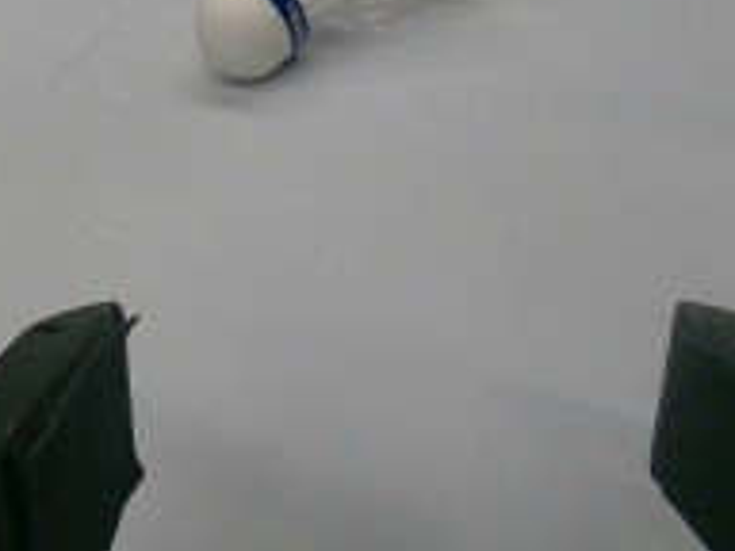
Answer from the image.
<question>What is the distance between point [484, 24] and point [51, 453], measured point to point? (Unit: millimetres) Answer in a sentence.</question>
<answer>The straight-line distance between point [484, 24] and point [51, 453] is 193 mm.</answer>
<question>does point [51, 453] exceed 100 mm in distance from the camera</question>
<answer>no</answer>
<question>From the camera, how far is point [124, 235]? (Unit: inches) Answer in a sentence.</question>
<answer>Point [124, 235] is at a depth of 7.2 in.</answer>
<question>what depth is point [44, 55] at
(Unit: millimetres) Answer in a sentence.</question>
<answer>Point [44, 55] lies at roughly 241 mm from the camera.</answer>
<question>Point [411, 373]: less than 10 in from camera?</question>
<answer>yes</answer>
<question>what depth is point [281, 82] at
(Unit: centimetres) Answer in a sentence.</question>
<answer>The distance between the lens and point [281, 82] is 22.2 cm.</answer>
